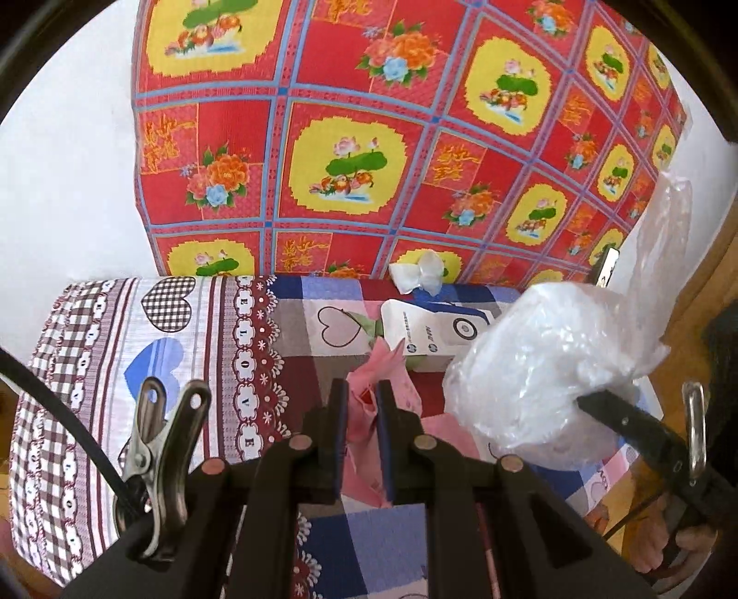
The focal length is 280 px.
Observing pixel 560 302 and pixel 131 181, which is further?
pixel 131 181

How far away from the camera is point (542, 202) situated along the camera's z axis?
31.9 centimetres

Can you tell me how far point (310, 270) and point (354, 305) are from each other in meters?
0.074

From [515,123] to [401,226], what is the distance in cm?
19.1

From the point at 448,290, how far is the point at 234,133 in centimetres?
33.7

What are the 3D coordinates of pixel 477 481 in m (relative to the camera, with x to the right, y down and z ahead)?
(0.034, 0.047, 0.065)

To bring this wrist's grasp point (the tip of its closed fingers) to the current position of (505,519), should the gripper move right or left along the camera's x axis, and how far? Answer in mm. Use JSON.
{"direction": "right", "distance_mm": 37}

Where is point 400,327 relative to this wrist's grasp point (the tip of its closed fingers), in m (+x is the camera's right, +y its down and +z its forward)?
(0.045, -0.022, 0.167)

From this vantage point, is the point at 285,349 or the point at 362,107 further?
the point at 285,349

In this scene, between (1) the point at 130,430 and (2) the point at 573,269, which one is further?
(2) the point at 573,269

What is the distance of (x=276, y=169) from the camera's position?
235mm

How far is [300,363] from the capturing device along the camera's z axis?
27.3 cm

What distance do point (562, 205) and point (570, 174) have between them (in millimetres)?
56

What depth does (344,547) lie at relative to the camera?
0.169 m

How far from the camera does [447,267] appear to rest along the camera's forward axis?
0.393m

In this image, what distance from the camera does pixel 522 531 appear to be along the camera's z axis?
4.1cm

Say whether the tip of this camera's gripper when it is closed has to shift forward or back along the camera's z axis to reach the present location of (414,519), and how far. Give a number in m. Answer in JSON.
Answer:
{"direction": "forward", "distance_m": 0.063}

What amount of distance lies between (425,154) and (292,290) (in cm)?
21.5

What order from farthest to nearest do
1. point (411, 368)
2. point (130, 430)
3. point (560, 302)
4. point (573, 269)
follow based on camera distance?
point (573, 269) > point (411, 368) > point (130, 430) > point (560, 302)

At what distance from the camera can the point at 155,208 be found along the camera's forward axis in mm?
222

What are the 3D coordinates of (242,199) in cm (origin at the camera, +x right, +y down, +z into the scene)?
(-11.5, -11.6, 25.1)

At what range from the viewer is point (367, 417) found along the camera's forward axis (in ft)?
0.361

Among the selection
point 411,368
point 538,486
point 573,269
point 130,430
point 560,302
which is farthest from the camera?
point 573,269

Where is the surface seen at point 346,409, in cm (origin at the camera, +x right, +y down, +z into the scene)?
(-0.4, 3.4, 9.7)

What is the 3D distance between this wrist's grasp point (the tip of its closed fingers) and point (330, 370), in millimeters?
150

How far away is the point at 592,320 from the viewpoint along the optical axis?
0.117 m

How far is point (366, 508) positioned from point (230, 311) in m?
0.239
